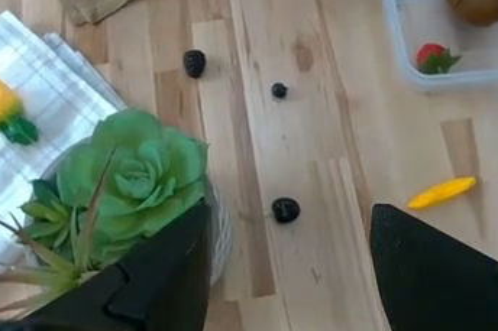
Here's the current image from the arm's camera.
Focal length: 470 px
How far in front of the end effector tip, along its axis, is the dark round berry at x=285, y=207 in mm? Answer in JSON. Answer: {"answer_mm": 281}
